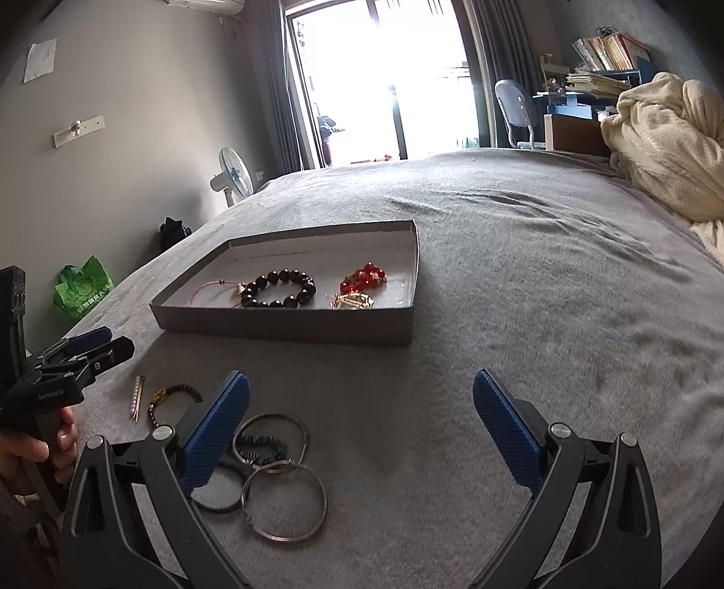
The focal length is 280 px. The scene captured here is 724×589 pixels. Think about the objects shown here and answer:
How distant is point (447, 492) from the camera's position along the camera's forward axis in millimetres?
112

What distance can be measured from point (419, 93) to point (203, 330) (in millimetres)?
2790

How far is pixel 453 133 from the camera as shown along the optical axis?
7.299ft

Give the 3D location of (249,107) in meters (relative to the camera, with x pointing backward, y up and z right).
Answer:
(-2.006, 1.768, -1.013)

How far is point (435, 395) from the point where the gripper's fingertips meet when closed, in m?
0.067

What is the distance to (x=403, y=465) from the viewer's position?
132 mm

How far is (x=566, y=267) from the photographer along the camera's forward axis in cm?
25.1

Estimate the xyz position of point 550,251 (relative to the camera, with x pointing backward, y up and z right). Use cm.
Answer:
(-28.5, 5.7, 23.9)

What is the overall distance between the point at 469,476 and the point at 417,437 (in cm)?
3.9

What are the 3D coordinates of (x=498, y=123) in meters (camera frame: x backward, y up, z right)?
(-1.739, 1.424, 1.145)

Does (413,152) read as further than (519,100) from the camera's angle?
Yes

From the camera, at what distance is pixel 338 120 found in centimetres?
262.6

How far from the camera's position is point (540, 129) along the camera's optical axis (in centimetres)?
95.5

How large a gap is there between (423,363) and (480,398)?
93 mm

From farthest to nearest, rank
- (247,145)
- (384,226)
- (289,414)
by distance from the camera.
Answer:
(247,145), (384,226), (289,414)

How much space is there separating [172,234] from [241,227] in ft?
3.500

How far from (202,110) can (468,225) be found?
2.183 meters

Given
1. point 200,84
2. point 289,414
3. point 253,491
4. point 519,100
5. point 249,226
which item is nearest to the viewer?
point 253,491

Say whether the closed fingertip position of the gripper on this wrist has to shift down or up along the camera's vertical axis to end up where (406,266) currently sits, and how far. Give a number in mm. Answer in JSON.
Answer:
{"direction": "up", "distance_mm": 72}

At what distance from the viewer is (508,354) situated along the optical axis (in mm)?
179

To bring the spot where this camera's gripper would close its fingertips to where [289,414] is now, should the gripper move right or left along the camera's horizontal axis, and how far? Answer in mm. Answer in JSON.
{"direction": "left", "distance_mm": 48}

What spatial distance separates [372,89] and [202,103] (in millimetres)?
1648

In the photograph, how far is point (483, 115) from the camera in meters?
1.915

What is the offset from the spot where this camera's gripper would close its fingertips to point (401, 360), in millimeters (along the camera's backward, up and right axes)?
(-69, -10, 30)

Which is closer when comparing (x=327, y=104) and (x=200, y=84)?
(x=200, y=84)

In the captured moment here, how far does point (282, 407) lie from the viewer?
6.97 inches

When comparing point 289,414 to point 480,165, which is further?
point 480,165
